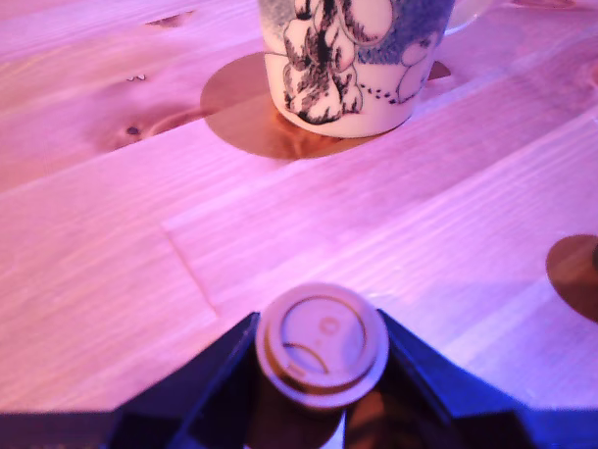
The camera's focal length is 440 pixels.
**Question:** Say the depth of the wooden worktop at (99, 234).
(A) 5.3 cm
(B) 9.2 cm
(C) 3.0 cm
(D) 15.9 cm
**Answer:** (D) 15.9 cm

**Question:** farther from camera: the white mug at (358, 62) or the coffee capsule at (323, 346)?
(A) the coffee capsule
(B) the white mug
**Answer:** (B) the white mug

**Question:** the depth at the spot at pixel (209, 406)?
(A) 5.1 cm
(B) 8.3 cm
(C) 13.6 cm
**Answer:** (B) 8.3 cm

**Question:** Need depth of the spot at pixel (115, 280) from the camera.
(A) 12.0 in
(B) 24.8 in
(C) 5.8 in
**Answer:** (C) 5.8 in

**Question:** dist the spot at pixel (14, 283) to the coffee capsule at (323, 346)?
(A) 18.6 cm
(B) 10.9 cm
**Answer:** (B) 10.9 cm

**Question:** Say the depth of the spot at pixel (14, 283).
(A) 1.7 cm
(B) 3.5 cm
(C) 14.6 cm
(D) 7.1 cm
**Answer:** (C) 14.6 cm

